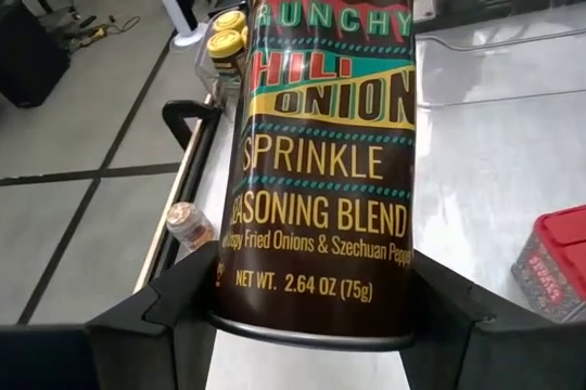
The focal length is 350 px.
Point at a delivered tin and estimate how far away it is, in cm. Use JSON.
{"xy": [317, 243], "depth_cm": 7.3}
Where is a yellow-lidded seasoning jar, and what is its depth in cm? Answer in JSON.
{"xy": [226, 44], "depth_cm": 46.7}
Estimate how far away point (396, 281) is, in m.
0.075
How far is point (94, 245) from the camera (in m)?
1.729
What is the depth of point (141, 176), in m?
1.943
